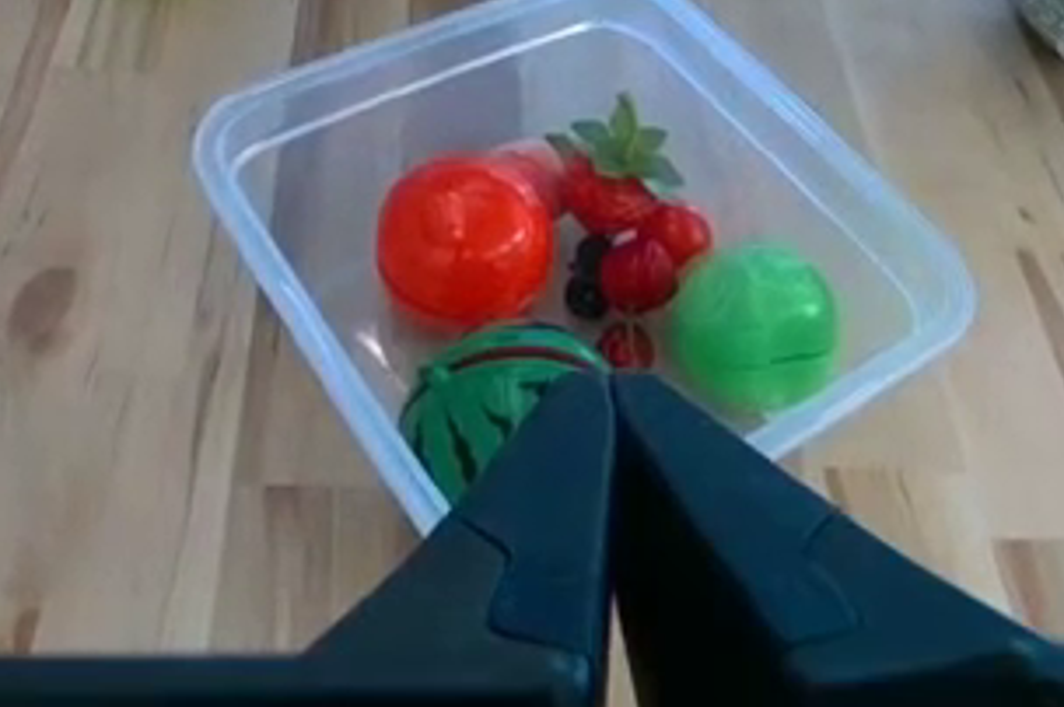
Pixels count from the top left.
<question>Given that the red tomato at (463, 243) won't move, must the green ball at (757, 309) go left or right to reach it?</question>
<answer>Left</answer>
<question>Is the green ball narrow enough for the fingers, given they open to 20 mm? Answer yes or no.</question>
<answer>No</answer>
